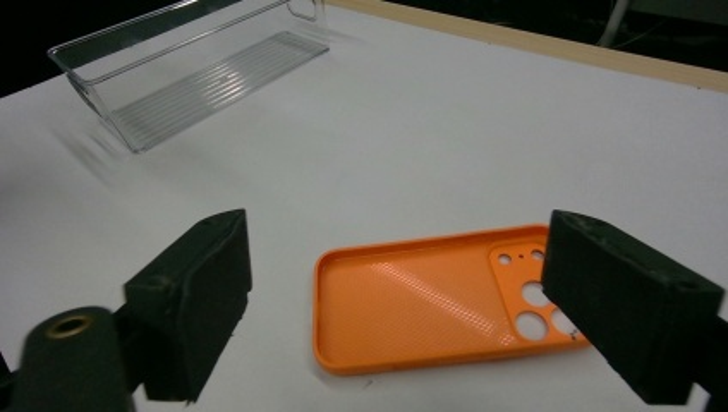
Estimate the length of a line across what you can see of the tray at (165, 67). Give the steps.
Physical span ≈ 25.3 cm
Opposite edges: (87, 103), (323, 18)
Span in the image = √((323 − 87)² + (103 − 18)²) = 251 px
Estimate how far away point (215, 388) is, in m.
0.192
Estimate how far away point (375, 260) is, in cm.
23.6
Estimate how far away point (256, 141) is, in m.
0.335
